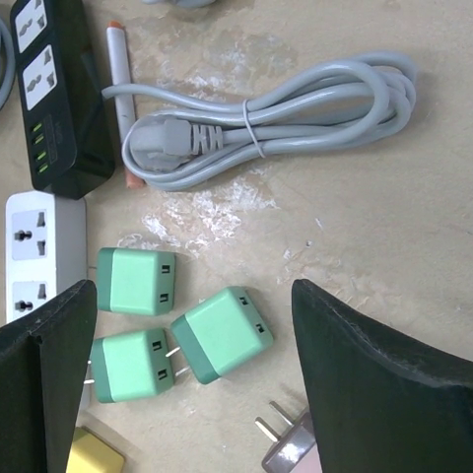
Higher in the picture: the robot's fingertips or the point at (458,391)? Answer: the robot's fingertips
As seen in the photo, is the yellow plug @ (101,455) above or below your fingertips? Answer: below
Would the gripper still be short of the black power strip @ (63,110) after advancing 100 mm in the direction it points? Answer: yes
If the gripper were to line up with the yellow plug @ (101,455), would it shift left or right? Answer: left
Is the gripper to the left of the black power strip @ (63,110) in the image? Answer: no
